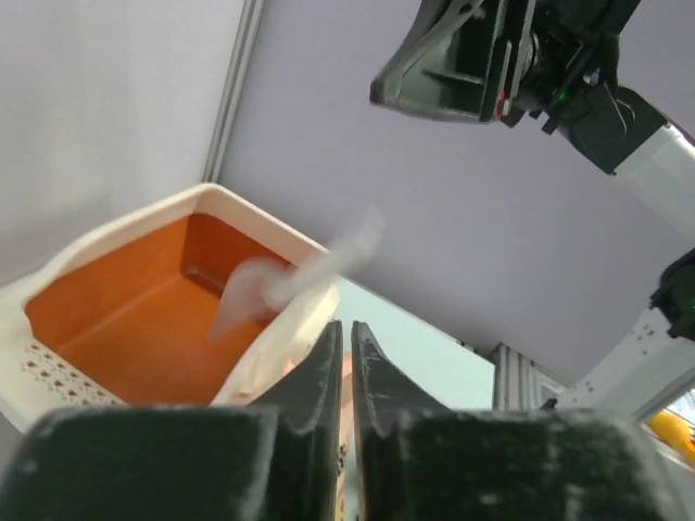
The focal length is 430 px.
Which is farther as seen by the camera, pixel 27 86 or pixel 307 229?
pixel 307 229

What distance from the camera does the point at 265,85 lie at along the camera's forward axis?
2.723 feet

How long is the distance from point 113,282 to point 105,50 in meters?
0.296

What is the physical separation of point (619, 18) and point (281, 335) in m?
0.413

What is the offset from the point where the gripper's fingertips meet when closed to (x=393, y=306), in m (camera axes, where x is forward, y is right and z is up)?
(0.722, 0.089, -0.070)

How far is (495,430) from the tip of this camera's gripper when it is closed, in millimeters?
117

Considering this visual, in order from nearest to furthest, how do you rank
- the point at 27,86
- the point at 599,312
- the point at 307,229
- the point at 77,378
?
1. the point at 77,378
2. the point at 27,86
3. the point at 599,312
4. the point at 307,229

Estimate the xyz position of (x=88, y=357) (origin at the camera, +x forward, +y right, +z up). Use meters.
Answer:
(0.517, -0.323, -0.115)

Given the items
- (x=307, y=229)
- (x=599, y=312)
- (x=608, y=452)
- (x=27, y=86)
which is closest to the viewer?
(x=608, y=452)

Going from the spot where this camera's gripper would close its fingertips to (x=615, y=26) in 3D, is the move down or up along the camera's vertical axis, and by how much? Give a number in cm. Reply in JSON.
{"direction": "up", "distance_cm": 18.5}

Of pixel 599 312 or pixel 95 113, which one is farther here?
pixel 599 312

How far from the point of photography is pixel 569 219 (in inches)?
29.77

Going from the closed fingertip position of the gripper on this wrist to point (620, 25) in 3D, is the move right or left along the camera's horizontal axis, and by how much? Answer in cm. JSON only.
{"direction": "right", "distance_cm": 19.2}

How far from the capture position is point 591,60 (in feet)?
1.007

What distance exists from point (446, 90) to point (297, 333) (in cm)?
36.2

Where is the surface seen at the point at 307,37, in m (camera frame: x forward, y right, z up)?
(0.763, -0.079, 0.410)

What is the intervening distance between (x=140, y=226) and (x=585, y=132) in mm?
507

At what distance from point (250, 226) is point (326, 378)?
0.583 metres

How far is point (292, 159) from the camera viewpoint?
88.4 centimetres

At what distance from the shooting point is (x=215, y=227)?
0.671 metres

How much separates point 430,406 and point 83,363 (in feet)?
1.829

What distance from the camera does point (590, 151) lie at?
34.0 cm

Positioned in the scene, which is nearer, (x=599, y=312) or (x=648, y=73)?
(x=648, y=73)

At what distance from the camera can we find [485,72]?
0.250m

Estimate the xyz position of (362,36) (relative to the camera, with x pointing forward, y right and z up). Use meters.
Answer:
(0.734, 0.019, 0.396)

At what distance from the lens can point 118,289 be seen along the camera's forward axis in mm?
570

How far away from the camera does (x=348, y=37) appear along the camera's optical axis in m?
0.742
